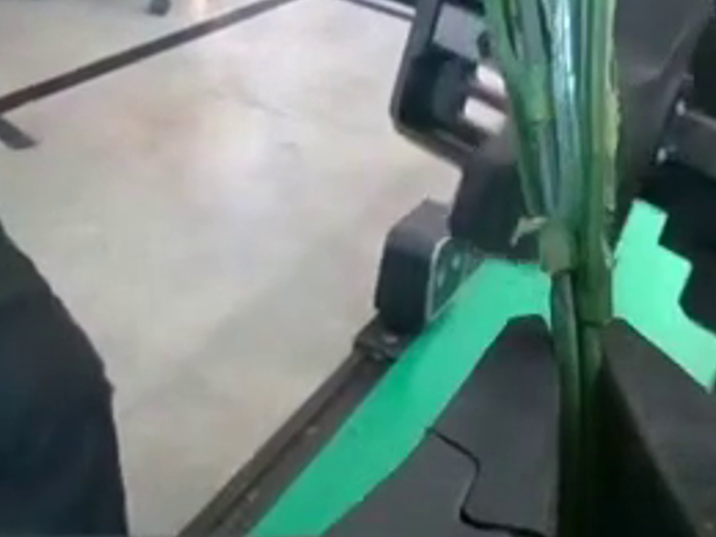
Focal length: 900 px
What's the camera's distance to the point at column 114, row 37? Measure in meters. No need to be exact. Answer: 2.7 m
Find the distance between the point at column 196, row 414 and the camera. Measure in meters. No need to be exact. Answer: 1.5 m
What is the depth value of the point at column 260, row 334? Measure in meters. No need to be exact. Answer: 1.7 m
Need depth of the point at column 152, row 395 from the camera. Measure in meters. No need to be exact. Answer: 1.6 m
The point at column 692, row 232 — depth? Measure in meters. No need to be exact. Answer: 0.2 m
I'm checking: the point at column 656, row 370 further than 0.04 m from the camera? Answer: Yes
